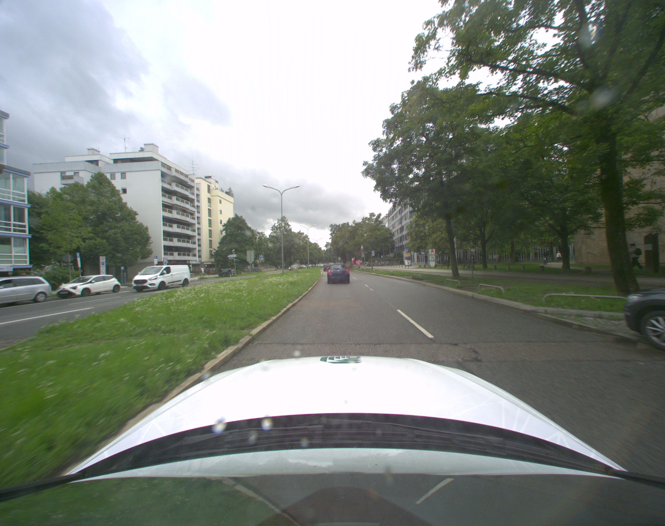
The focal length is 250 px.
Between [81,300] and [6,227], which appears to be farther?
[6,227]

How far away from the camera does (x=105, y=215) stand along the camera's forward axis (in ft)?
127

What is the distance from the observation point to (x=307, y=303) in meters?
9.60

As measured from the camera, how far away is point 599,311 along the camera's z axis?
20.1 ft

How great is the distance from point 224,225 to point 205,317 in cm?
6469

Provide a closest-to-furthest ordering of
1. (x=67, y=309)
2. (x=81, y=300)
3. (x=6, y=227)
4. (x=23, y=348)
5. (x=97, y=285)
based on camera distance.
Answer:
1. (x=23, y=348)
2. (x=67, y=309)
3. (x=81, y=300)
4. (x=97, y=285)
5. (x=6, y=227)

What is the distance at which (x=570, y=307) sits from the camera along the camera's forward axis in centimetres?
678

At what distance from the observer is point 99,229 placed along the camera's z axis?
122 ft

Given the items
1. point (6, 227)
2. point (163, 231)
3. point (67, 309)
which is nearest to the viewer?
point (67, 309)

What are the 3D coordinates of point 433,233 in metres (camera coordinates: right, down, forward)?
(18.58, -5.23, 47.84)

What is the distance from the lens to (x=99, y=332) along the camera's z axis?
18.0 ft

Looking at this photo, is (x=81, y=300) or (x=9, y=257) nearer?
(x=81, y=300)

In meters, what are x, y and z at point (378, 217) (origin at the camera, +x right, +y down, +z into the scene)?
(6.62, -6.92, 39.60)

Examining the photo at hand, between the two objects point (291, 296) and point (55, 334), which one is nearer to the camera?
point (55, 334)

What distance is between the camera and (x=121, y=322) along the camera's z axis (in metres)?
6.19

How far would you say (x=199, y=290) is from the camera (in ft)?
43.9

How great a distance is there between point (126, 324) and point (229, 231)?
208 ft

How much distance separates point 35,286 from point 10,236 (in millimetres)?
13097

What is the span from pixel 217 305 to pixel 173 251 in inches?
2177

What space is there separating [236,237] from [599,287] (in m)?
67.1

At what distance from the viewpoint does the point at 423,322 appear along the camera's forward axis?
6.28 meters

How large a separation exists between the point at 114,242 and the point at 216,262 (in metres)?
23.7

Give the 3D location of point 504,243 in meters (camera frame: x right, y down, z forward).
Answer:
(21.86, -2.39, 32.52)
